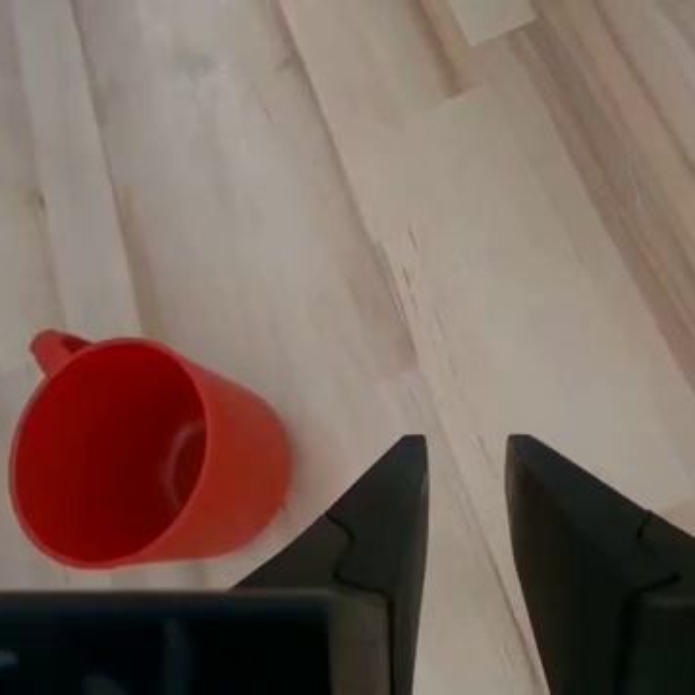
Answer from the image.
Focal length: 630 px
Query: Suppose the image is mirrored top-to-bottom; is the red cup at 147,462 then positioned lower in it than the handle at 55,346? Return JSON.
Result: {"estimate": "no"}
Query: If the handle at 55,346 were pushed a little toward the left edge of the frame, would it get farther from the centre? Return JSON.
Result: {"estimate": "yes"}
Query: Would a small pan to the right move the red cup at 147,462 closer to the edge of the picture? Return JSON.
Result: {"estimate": "yes"}
